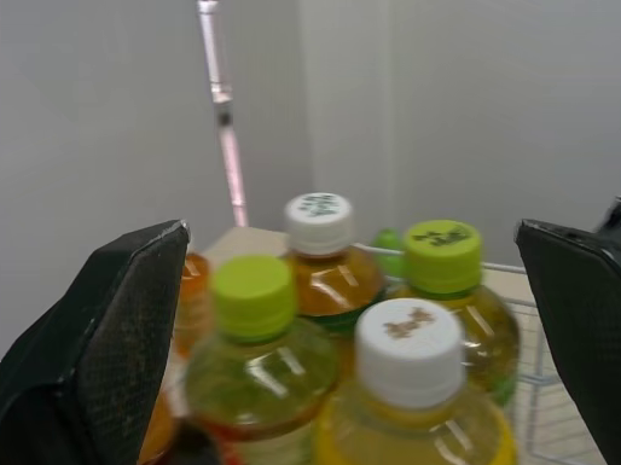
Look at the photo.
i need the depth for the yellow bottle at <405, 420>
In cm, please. 13.7 centimeters
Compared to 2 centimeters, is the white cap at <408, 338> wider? yes
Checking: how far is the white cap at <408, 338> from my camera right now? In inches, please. 5.5 inches
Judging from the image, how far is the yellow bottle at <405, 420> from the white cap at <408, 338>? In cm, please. 2.4 centimeters
